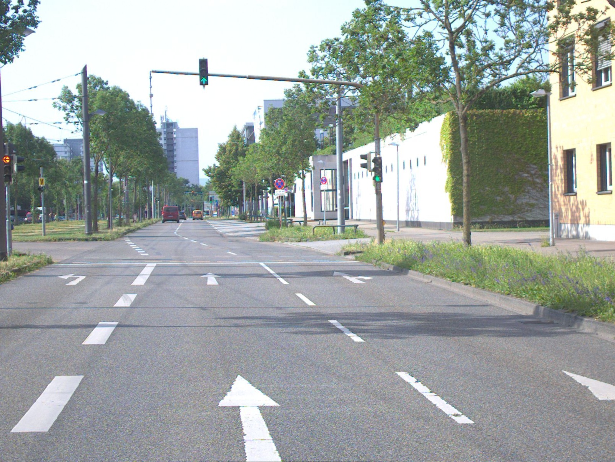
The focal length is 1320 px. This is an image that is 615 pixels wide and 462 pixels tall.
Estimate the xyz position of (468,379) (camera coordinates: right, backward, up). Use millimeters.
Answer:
(1396, -11410, -1273)

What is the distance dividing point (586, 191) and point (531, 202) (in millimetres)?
20666

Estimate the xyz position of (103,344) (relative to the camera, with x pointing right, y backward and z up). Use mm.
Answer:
(-2219, -14324, -1223)

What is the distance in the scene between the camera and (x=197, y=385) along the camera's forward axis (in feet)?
36.2

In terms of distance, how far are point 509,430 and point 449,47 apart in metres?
23.3

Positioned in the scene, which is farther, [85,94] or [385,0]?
[85,94]

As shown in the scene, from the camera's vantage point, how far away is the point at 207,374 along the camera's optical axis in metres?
11.7

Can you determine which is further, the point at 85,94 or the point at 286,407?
the point at 85,94

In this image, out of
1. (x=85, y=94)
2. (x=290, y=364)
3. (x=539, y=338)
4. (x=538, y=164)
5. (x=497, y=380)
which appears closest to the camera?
(x=497, y=380)

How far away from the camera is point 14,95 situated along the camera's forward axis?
3503 cm

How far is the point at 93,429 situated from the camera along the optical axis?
8.79m

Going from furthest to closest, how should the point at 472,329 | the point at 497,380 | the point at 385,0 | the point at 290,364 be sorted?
the point at 385,0, the point at 472,329, the point at 290,364, the point at 497,380

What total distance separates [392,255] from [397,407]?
25.6 metres

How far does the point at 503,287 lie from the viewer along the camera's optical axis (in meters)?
22.1

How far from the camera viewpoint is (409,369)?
39.7ft

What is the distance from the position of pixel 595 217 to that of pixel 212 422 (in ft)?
118

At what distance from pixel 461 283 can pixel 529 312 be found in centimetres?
675

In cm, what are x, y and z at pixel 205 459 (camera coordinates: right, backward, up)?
(-60, -781, -135)

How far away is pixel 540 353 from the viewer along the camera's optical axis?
13.4 metres

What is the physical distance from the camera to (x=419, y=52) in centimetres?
3176

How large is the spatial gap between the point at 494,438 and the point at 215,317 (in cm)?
954

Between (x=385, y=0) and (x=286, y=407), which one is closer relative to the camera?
(x=286, y=407)

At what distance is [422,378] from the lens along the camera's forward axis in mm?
11387
